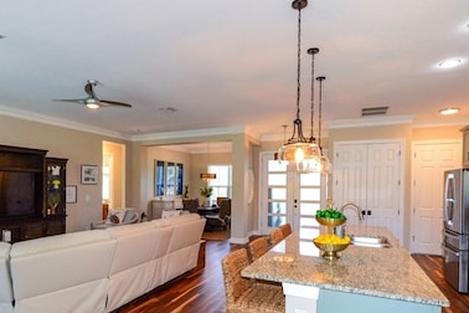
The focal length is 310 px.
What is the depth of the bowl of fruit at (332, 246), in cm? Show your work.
Endpoints: (312, 239), (349, 245)
Real size ≈ 27.4 cm
Apparent size = sqrt((349 - 312)^2 + (245 - 239)^2) = 37 px
Distance from the camera = focal length * real size / apparent size = 310 * 27.4 / 37 = 229.6 cm
